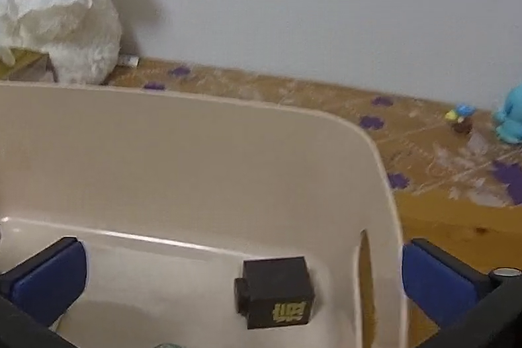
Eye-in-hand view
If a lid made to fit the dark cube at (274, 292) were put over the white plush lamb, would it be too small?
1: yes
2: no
1: yes

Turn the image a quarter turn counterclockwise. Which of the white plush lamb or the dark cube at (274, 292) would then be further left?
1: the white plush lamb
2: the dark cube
1: the white plush lamb

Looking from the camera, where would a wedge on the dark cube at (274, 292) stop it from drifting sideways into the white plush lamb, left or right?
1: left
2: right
1: left

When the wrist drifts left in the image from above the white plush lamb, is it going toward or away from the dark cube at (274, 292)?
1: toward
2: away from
2: away from

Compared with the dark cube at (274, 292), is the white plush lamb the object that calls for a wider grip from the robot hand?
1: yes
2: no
1: yes

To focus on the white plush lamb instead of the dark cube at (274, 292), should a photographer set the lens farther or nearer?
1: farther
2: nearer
1: farther

